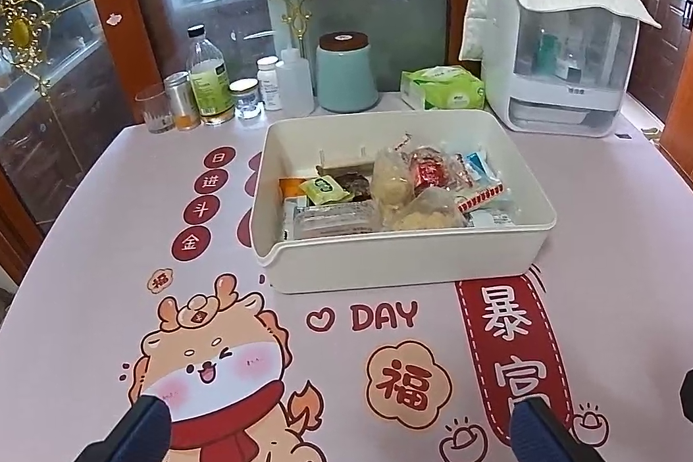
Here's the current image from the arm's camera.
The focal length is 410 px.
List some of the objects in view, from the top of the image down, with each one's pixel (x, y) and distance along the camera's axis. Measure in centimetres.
clear bottle: [293, 73], 64.3 cm
clear bottle: [266, 75], 67.3 cm
clear bottle: [208, 79], 64.4 cm
teal canister: [346, 83], 64.8 cm
green snack packet: [440, 87], 62.8 cm
small glass jar: [245, 93], 69.1 cm
white plastic bin: [293, 147], 55.3 cm
red snack package: [428, 167], 44.8 cm
green snack packet: [322, 190], 48.7 cm

